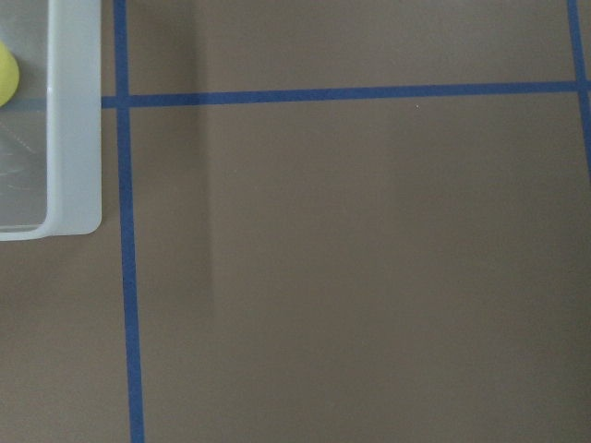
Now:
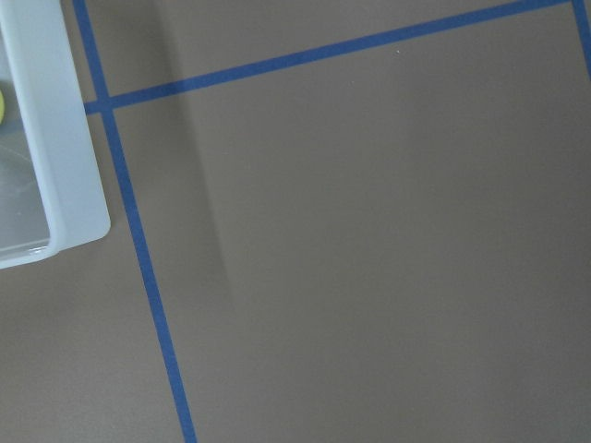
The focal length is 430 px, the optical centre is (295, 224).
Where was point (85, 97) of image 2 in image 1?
[104, 91]
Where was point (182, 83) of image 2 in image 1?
[205, 96]
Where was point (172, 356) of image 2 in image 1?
[137, 372]
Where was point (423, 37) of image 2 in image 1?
[441, 98]
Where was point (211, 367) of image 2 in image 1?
[177, 390]
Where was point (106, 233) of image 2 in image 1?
[95, 230]
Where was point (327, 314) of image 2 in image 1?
[307, 352]
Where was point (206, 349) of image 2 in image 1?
[175, 369]
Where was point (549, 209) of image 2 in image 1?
[538, 281]
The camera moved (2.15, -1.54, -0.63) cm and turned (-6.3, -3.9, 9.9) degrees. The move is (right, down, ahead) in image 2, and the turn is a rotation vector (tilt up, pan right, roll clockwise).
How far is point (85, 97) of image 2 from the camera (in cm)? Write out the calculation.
Match in image 1: (104, 91)
Lens distortion: small
Without the rotation = (104, 91) rotated by (6.3, 3.9, -9.9) degrees = (108, 75)
Parallax in x = 108 - 85 = 23 px
Pixels from centre = 108 - 295 = -187 px
Depth = (focal length * move right - pixels from centre * move ahead) / parallax = (430 * 2.15 - (-187) * (-0.63)) / 23 = (924.5 - 117.81) / 23 = 806.69 / 23 = 35.1 cm
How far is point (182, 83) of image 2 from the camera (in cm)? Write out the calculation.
Match in image 1: (205, 96)
Lens distortion: small
Without the rotation = (205, 96) rotated by (6.3, 3.9, -9.9) degrees = (207, 61)
Parallax in x = 207 - 182 = 25 px
Pixels from centre = 207 - 295 = -88 px
Depth = (focal length * move right - pixels from centre * move ahead) / parallax = (430 * 2.15 - (-88) * (-0.63)) / 25 = (924.5 - 55.44) / 25 = 869.06 / 25 = 34.8 cm
